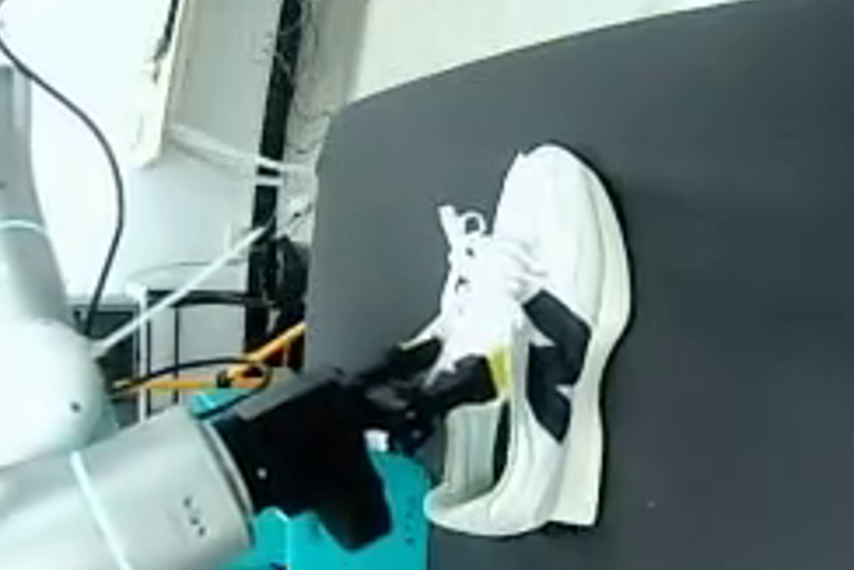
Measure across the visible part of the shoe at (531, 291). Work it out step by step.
Actual size ≈ 28.1 cm
Opposite edges: (496, 537), (552, 149)
Size in pixels = sqrt((552 - 496)^2 + (537 - 149)^2) = 392 px
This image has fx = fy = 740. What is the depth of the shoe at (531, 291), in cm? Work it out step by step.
Depth = focal length * actual size / size in pixels = 740 * 28.1 / 392 = 53.0 cm
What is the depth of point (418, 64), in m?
2.35
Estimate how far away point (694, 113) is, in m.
0.47
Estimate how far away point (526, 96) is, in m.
0.61
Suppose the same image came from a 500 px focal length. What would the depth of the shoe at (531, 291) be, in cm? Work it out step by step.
Depth = focal length * actual size / size in pixels = 500 * 28.1 / 392 = 35.8 cm
